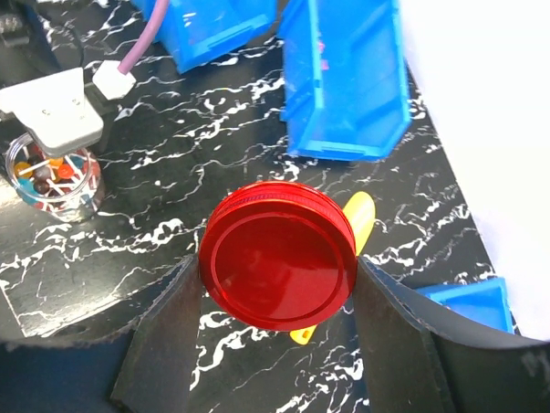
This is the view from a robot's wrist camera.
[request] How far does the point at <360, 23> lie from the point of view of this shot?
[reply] 57.3 centimetres.
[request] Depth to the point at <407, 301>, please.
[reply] That's 9.4 centimetres.
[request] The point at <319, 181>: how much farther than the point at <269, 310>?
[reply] The gap is 41.0 centimetres.
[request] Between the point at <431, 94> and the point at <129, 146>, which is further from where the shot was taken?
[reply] The point at <431, 94> is farther.
